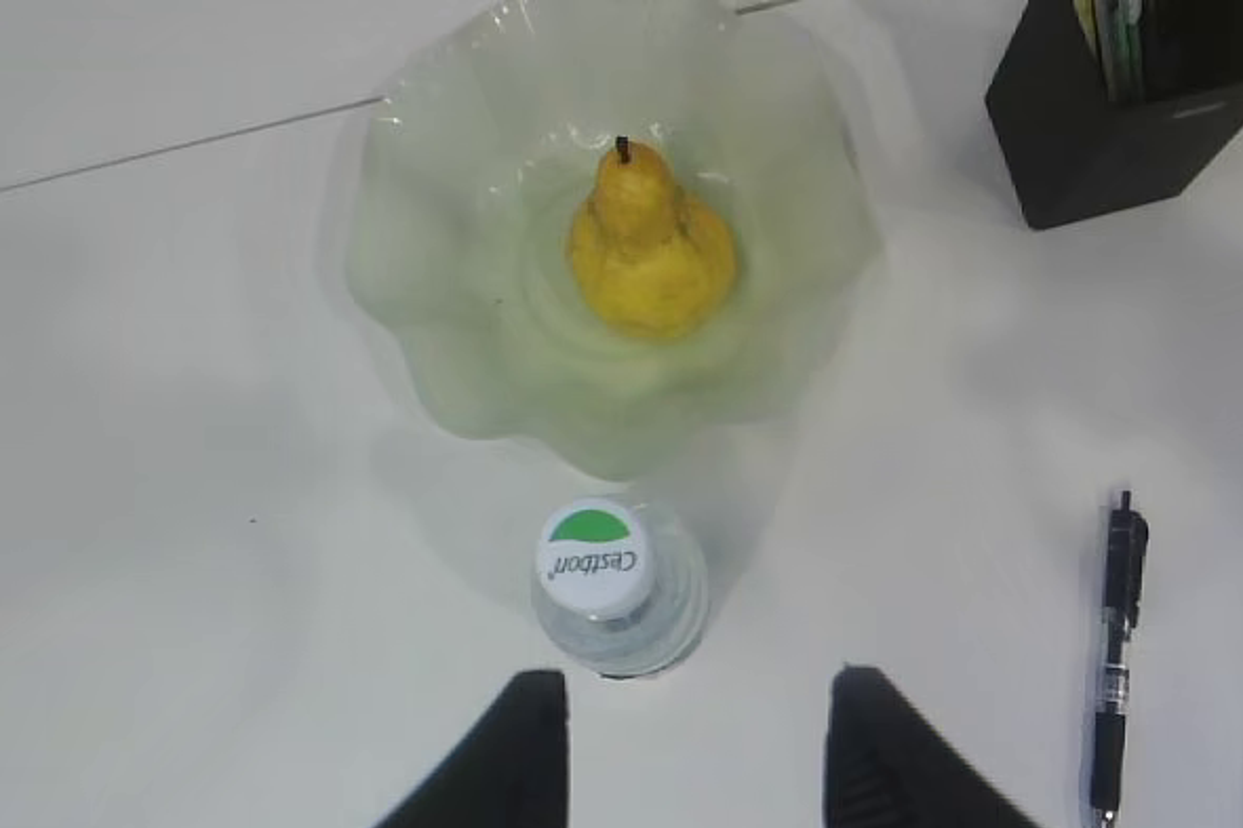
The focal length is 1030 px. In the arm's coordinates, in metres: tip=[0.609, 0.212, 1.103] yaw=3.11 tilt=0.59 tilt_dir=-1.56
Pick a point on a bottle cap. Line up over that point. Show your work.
Bottle cap: at (593, 559)
Going straight down, the gripper lands at: (700, 719)
Error right in the image: about -0.028 m
Error up in the image: about 0.042 m
Image right, in the arm's axes = (cos(yaw), sin(yaw)) = (cos(3.11), sin(3.11)) = (-1.000, 0.032)
Image up, in the arm's axes = (-sin(yaw), cos(yaw)) = (-0.032, -1.000)
Move = error right * image right + error up * image up = -0.028 * (-1.000, 0.032) + 0.042 * (-0.032, -1.000) = (0.027, -0.043) m
Target = tip + move = (0.609, 0.212) + (0.027, -0.043) = (0.636, 0.169) m
Distance to move = sqrt(0.027^2 + (-0.043)^2) = 0.051 m
Lined up already (within 0.02 m)? 0.051 >= 0.02, so no
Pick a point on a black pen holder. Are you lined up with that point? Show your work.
Black pen holder: at (1088, 156)
Going straight down, the gripper lands at: (700, 719)
Error right in the image: about 0.152 m
Error up in the image: about 0.220 m
Image right, in the arm's axes = (cos(yaw), sin(yaw)) = (cos(3.11), sin(3.11)) = (-1.000, 0.032)
Image up, in the arm's axes = (-sin(yaw), cos(yaw)) = (-0.032, -1.000)
Move = error right * image right + error up * image up = 0.152 * (-1.000, 0.032) + 0.220 * (-0.032, -1.000) = (-0.159, -0.215) m
Target = tip + move = (0.609, 0.212) + (-0.159, -0.215) = (0.450, -0.003) m
Distance to move = sqrt((-0.159)^2 + (-0.215)^2) = 0.267 m
Lined up (within 0.02 m)? 0.267 >= 0.02, so no
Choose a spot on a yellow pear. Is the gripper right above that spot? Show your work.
Yellow pear: at (647, 247)
Going straight down, the gripper lands at: (700, 719)
Error right in the image: about -0.022 m
Error up in the image: about 0.182 m
Image right, in the arm's axes = (cos(yaw), sin(yaw)) = (cos(3.11), sin(3.11)) = (-1.000, 0.032)
Image up, in the arm's axes = (-sin(yaw), cos(yaw)) = (-0.032, -1.000)
Move = error right * image right + error up * image up = -0.022 * (-1.000, 0.032) + 0.182 * (-0.032, -1.000) = (0.016, -0.183) m
Target = tip + move = (0.609, 0.212) + (0.016, -0.183) = (0.625, 0.029) m
Distance to move = sqrt(0.016^2 + (-0.183)^2) = 0.184 m
Lined up (within 0.02 m)? 0.184 >= 0.02, so no
